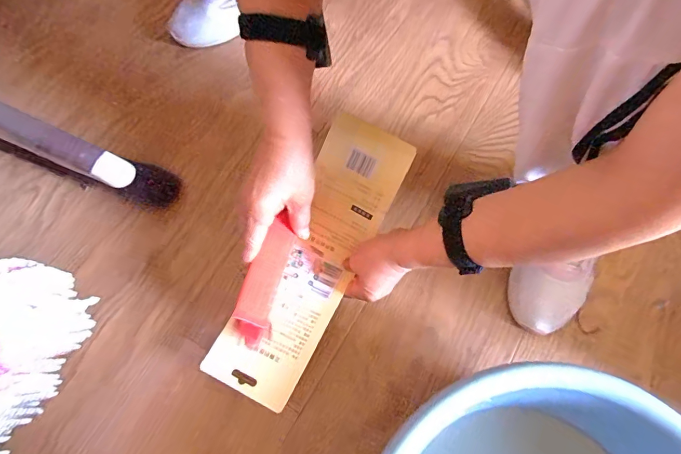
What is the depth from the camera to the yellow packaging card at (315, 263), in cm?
46.6
